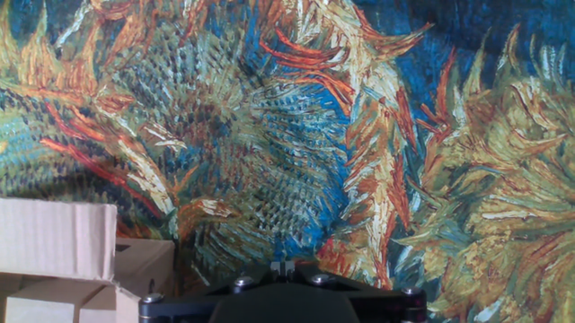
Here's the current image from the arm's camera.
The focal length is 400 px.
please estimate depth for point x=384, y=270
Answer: Close to 41.7 centimeters.
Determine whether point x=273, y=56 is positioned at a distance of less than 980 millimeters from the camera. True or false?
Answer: True.
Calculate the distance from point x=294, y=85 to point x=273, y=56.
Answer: roughly 3.7 centimeters
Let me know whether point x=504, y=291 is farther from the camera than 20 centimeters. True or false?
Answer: True.
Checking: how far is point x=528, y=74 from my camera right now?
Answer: About 42.7 centimeters from the camera.
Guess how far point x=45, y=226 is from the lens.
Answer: Depth: 26.9 centimeters.
